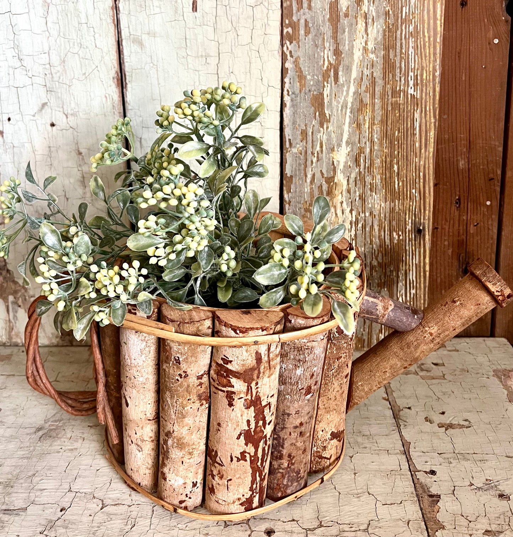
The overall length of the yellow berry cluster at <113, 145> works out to 45 millimeters.
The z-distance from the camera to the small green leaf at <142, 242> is 540 millimeters.
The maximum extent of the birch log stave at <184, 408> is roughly 138 millimeters.
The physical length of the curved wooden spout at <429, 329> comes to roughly 160 millimeters.
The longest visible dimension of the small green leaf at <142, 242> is 23 millimeters.
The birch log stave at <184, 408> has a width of 33 millimeters.
